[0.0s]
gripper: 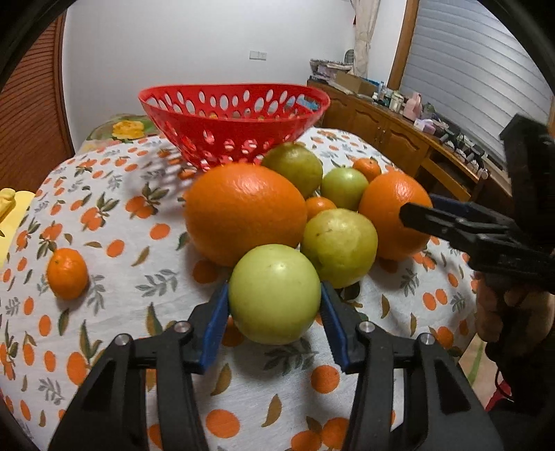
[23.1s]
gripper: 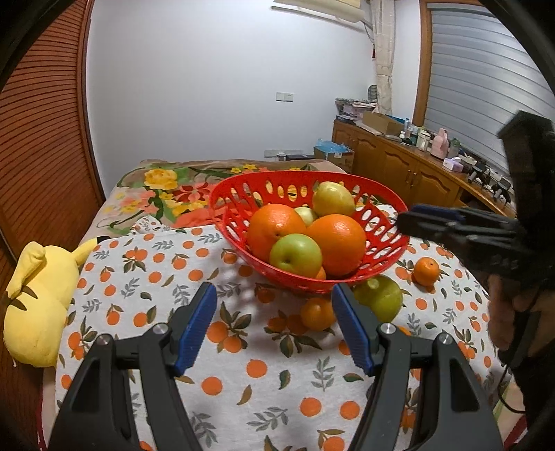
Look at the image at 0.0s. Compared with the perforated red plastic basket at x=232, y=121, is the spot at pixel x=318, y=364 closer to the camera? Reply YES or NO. YES
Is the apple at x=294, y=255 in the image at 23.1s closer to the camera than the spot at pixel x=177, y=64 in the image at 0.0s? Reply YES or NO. YES
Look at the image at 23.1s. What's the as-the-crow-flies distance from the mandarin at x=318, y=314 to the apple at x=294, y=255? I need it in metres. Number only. 0.068
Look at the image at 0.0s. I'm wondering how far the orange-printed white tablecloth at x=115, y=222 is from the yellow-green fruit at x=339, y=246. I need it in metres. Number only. 0.214
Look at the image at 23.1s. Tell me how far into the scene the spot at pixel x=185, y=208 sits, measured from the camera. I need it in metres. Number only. 0.900
